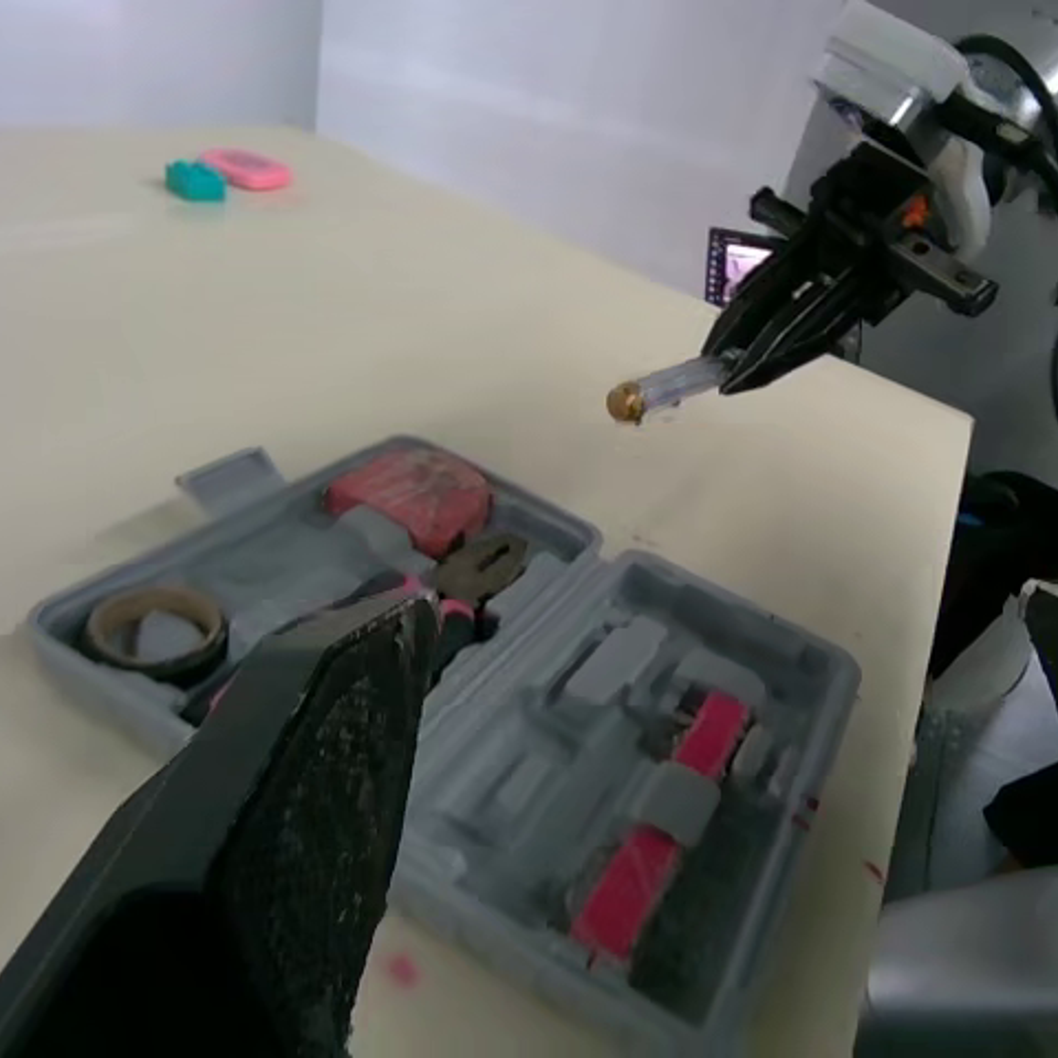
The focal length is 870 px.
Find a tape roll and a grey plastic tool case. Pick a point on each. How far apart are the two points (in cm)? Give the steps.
Tape roll: pixel (117, 611), depth ≈ 26.8 cm
Grey plastic tool case: pixel (549, 728), depth ≈ 28.5 cm
Difference across the image ≈ 13.9 cm
Depth difference = 28.5 - 26.8 = 1.7 cm
Total distance = √(difference across the image² + depth difference²) = √(13.9² + 1.7²) = 14.0 cm
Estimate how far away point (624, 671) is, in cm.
31.6
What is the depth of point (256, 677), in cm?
7.1
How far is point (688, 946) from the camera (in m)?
0.237
